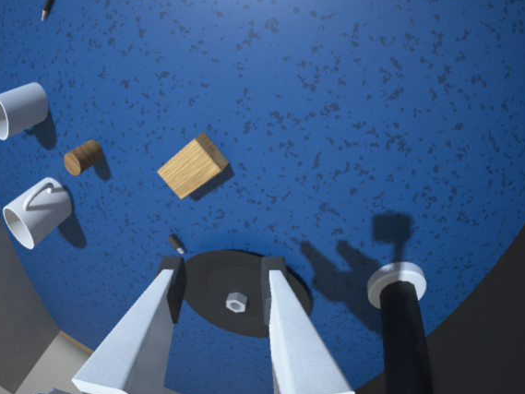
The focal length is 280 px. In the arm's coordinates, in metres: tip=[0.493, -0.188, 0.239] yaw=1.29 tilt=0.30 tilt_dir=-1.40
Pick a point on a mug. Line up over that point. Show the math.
Mug: at (17, 110)
Where the gripper would land: (282, 137)
Offset right in the image ≈ -0.375 m
Offset up in the image ≈ 0.054 m
Image right, in the arm's axes = (cos(yaw), sin(yaw)) = (cos(1.29), sin(1.29)) = (0.277, 0.961)
Image up, in the arm's axes = (-sin(yaw), cos(yaw)) = (-0.961, 0.277)
Move = offset right × image right + offset up × image up = -0.375 × (0.277, 0.961) + 0.054 × (-0.961, 0.277) = (-0.156, -0.345) m
Target = tip + move = (0.493, -0.188) + (-0.156, -0.345) = (0.337, -0.533) m
Distance to move = √((-0.156)² + (-0.345)²) = 0.379 m
Already lined up (within 0.02 m)? 0.379 ≥ 0.02, so no
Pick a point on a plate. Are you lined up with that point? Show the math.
Plate: at (226, 280)
Where the gripper would land: (282, 137)
Offset right in the image ≈ -0.072 m
Offset up in the image ≈ -0.244 m
Image right, in the arm's axes = (cos(yaw), sin(yaw)) = (cos(1.29), sin(1.29)) = (0.277, 0.961)
Image up, in the arm's axes = (-sin(yaw), cos(yaw)) = (-0.961, 0.277)
Move = offset right × image right + offset up × image up = -0.072 × (0.277, 0.961) + (-0.244) × (-0.961, 0.277) = (0.215, -0.137) m
Target = tip + move = (0.493, -0.188) + (0.215, -0.137) = (0.708, -0.325) m
Distance to move = √(0.215² + (-0.137)²) = 0.255 m
Lined up (within 0.02 m)? 0.255 ≥ 0.02, so no
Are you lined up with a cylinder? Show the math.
Cylinder: at (83, 157)
Where the gripper would land: (282, 137)
Offset right in the image ≈ -0.263 m
Offset up in the image ≈ -0.029 m
Image right, in the arm's axes = (cos(yaw), sin(yaw)) = (cos(1.29), sin(1.29)) = (0.277, 0.961)
Image up, in the arm's axes = (-sin(yaw), cos(yaw)) = (-0.961, 0.277)
Move = offset right × image right + offset up × image up = -0.263 × (0.277, 0.961) + (-0.029) × (-0.961, 0.277) = (-0.045, -0.261) m
Target = tip + move = (0.493, -0.188) + (-0.045, -0.261) = (0.448, -0.449) m
Distance to move = √((-0.045)² + (-0.261)²) = 0.265 m
Lined up (within 0.02 m)? 0.265 ≥ 0.02, so no
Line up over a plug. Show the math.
Plug: at (175, 243)
Where the gripper would land: (282, 137)
Offset right in the image ≈ -0.148 m
Offset up in the image ≈ -0.175 m
Image right, in the arm's axes = (cos(yaw), sin(yaw)) = (cos(1.29), sin(1.29)) = (0.277, 0.961)
Image up, in the arm's axes = (-sin(yaw), cos(yaw)) = (-0.961, 0.277)
Move = offset right × image right + offset up × image up = -0.148 × (0.277, 0.961) + (-0.175) × (-0.961, 0.277) = (0.127, -0.191) m
Target = tip + move = (0.493, -0.188) + (0.127, -0.191) = (0.620, -0.379) m
Distance to move = √(0.127² + (-0.191)²) = 0.229 m
Already lined up (within 0.02 m)? 0.229 ≥ 0.02, so no
